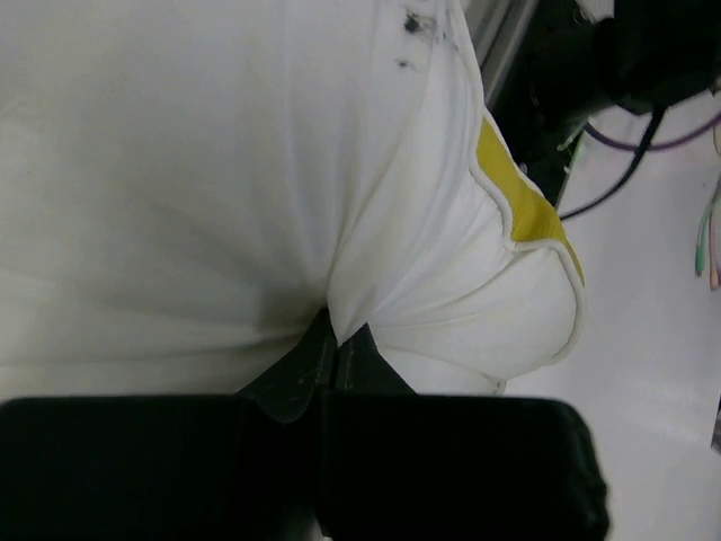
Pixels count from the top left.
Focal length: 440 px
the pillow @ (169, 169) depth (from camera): 6.2 in
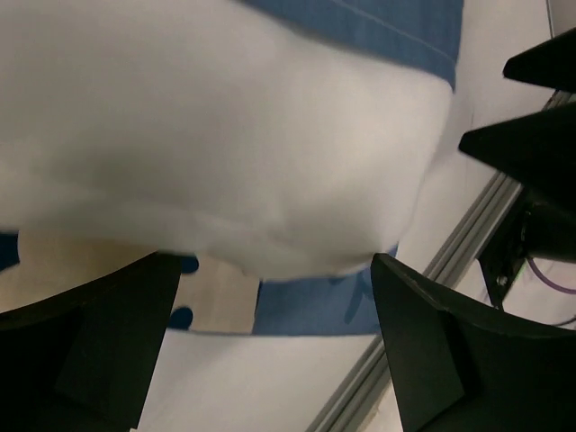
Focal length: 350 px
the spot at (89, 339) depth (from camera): 3.3 in
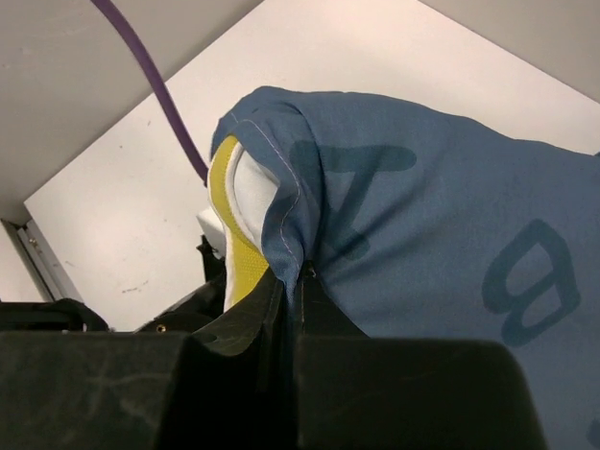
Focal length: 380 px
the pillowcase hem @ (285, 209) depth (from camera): 5.1 in
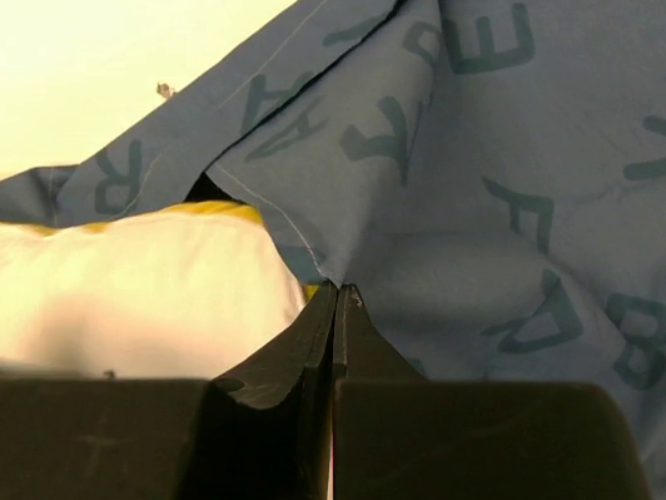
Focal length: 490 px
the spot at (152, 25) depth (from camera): 15.3 in
